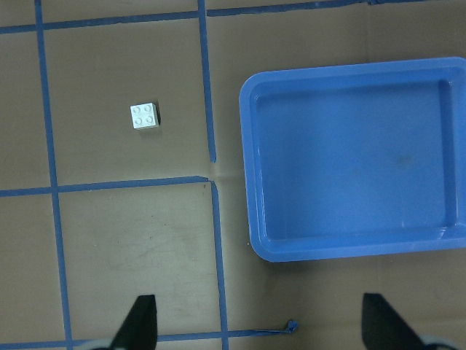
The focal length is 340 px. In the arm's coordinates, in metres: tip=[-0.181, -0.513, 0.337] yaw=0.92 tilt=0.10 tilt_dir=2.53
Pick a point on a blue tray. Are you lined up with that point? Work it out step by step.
Blue tray: at (354, 149)
Where the gripper would land: (246, 215)
Gap right in the image: about 0.161 m
Gap up in the image: about 0.090 m
Image right, in the arm's axes = (cos(yaw), sin(yaw)) = (cos(0.92), sin(0.92)) = (0.606, 0.796)
Image up, in the arm's axes = (-sin(yaw), cos(yaw)) = (-0.796, 0.606)
Move = gap right * image right + gap up * image up = 0.161 * (0.606, 0.796) + 0.090 * (-0.796, 0.606) = (0.026, 0.183) m
Target = tip + move = (-0.181, -0.513) + (0.026, 0.183) = (-0.155, -0.330) m
Distance to move = sqrt(0.026^2 + 0.183^2) = 0.185 m
Lined up (within 0.02 m)? 0.185 >= 0.02, so no
